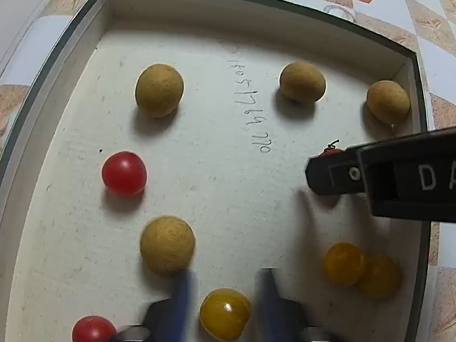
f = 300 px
> Is the yellow cherry tomato seen at (345, 264) the wrong answer to 'which is more to the left in this image, the yellow cherry tomato seen at (345, 264) or the stray yellow fruit seen at (224, 312)?'
A) yes
B) no
A
> If this photo were rotated 90 degrees counterclockwise, would the yellow cherry tomato seen at (345, 264) be below or above the stray yellow fruit seen at (224, 312)?
A) above
B) below
A
